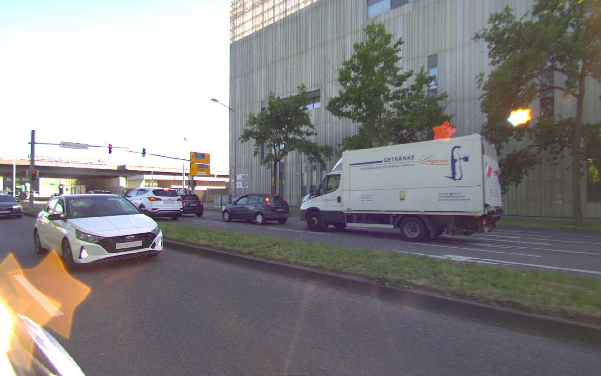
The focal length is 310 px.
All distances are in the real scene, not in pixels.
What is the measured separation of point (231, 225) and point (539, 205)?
66.0ft

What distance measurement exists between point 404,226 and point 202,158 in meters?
30.1

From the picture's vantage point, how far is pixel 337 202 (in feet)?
36.6

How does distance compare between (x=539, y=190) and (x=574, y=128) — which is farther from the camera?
(x=539, y=190)

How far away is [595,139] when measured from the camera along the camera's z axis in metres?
16.4

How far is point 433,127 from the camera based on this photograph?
17954 mm

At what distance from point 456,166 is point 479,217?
140 centimetres

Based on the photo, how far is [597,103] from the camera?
1894 centimetres

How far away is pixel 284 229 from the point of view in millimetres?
13132

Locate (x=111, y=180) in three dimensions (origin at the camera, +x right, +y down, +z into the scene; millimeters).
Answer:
(-40978, -1520, 69377)

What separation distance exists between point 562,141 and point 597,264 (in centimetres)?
1535

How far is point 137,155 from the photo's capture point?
30.8 m

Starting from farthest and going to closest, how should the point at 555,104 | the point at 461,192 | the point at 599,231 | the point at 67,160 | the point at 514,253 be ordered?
1. the point at 67,160
2. the point at 555,104
3. the point at 599,231
4. the point at 461,192
5. the point at 514,253

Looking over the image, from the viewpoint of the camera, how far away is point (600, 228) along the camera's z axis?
1344 centimetres

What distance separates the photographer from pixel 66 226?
6.57 m

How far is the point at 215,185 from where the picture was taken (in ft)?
235

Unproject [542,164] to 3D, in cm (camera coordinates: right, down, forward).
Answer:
(1624, -141, 2057)

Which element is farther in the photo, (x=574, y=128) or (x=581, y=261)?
(x=574, y=128)

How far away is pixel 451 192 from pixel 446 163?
31.1 inches

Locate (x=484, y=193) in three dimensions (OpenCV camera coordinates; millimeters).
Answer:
(4857, 158, 8063)

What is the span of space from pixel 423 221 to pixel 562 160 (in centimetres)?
1728

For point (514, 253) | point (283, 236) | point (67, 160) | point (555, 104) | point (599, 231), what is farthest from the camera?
point (67, 160)

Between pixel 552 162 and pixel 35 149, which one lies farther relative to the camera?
pixel 35 149
